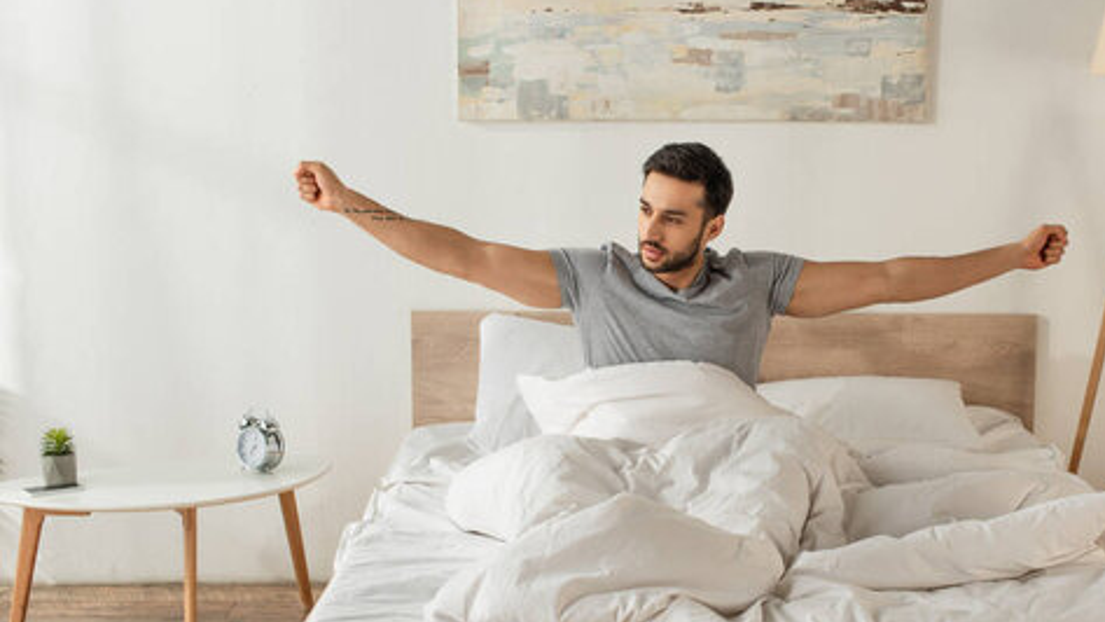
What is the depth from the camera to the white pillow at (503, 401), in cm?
350.8
